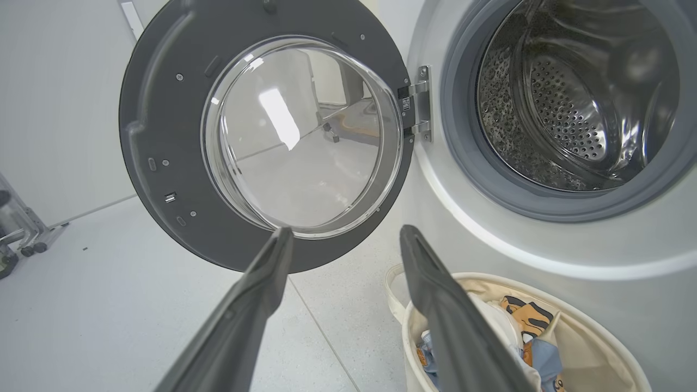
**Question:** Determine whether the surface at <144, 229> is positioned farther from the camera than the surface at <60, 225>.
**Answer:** No.

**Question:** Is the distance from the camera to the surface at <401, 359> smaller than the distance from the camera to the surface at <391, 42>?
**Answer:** No.

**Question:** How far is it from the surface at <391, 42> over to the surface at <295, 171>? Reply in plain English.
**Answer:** Close to 265 millimeters.

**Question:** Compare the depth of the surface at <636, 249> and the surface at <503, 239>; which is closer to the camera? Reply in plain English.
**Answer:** The surface at <636, 249>, it seems.

